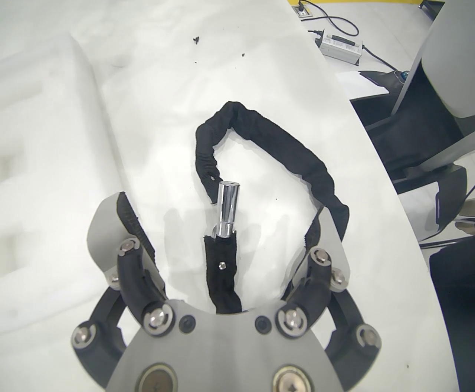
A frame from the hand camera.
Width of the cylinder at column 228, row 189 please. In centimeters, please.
1.6 centimeters
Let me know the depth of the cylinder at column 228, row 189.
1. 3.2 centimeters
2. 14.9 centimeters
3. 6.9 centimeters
2
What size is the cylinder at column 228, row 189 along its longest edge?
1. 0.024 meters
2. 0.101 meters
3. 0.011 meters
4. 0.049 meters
4
